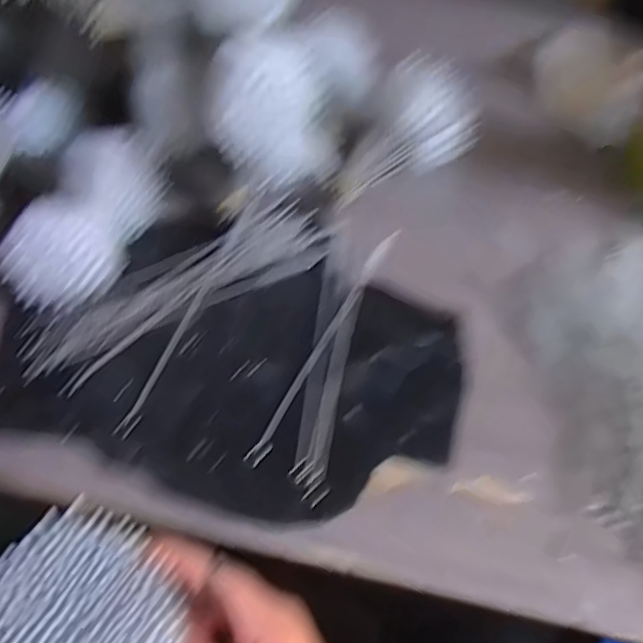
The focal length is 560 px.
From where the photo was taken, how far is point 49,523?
293 millimetres

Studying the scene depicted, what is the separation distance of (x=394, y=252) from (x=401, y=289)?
40 mm

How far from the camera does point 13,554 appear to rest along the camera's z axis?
28.1 cm

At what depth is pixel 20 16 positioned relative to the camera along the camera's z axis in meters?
0.524

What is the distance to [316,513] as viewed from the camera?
393mm

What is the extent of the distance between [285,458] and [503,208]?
1.036 feet

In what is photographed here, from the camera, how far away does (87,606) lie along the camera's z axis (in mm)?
268

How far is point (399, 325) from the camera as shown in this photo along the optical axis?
473 millimetres

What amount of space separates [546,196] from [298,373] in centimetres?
30.5

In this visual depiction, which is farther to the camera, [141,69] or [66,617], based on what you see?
[141,69]

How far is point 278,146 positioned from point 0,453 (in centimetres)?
32.4

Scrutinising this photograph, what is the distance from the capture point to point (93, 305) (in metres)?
0.480

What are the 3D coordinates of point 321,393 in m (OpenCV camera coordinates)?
(0.000, 0.057, 0.440)

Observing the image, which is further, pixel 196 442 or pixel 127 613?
pixel 196 442

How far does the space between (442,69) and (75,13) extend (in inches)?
13.10

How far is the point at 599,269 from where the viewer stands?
486 millimetres

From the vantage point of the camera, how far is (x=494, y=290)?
1.601ft

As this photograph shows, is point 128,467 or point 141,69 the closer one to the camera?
point 128,467

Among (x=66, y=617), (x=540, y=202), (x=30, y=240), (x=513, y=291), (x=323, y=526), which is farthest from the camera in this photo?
(x=540, y=202)

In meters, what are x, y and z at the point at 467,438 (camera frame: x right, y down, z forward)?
(0.110, 0.088, 0.421)

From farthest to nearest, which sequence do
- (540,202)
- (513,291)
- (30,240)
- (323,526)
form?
(540,202), (513,291), (30,240), (323,526)

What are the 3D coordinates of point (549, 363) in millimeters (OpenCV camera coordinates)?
(182, 34, 445)

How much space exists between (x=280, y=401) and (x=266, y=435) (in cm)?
3.0
